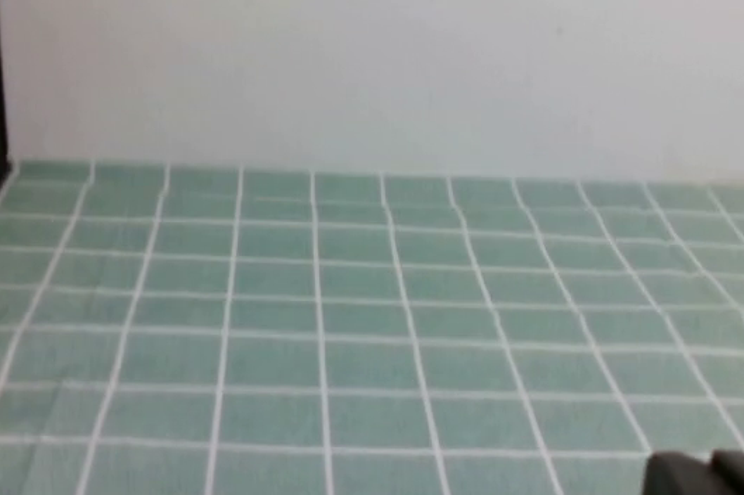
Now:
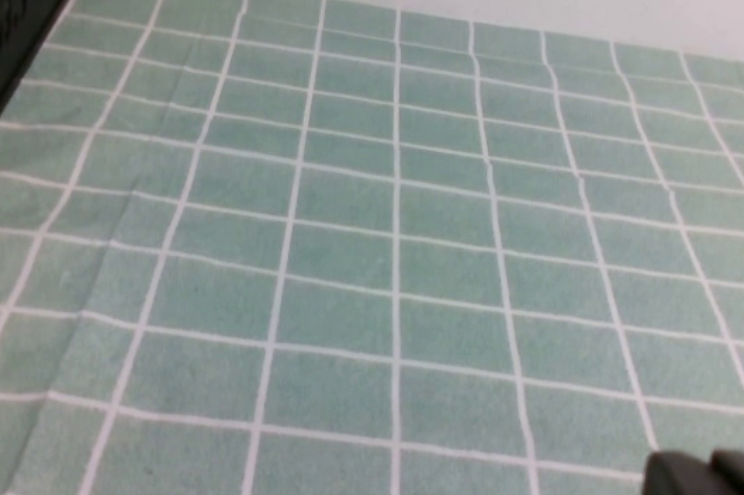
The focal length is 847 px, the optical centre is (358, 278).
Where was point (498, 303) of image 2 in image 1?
[428, 445]
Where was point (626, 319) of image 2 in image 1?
[551, 444]
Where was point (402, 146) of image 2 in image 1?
[324, 303]
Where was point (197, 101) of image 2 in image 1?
[123, 284]
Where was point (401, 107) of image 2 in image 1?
[321, 264]
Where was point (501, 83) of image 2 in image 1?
[414, 230]
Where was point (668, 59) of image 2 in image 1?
[567, 188]
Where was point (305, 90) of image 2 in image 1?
[228, 259]
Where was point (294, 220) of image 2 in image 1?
[224, 388]
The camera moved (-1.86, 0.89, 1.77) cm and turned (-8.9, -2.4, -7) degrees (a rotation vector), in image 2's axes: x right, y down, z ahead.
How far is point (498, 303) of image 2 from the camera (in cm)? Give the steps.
Same point in image 1: (428, 445)
Lens distortion: small
With the camera's turn undone = (428, 445) rotated by (8.9, 2.4, 7) degrees = (450, 321)
Parallax in x = 450 - 498 = -48 px
Pixels from centre = 450 - 358 = 92 px
Depth = (focal length * move right - pixels from centre * move ahead) / parallax = (847 * (-1.86) - 92 * 1.77) / (-48) = (-1575.42 - 162.84) / (-48) = -1738.26 / (-48) = 36.2 cm
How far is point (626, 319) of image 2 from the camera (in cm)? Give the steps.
Same point in image 1: (551, 444)
Lens distortion: small
With the camera's turn undone = (551, 444) rotated by (8.9, 2.4, 7) degrees = (571, 336)
Parallax in x = 571 - 626 = -55 px
Pixels from centre = 571 - 358 = 213 px
Depth = (focal length * move right - pixels from centre * move ahead) / parallax = (847 * (-1.86) - 213 * 1.77) / (-55) = (-1575.42 - 377.01) / (-55) = -1952.43 / (-55) = 35.5 cm
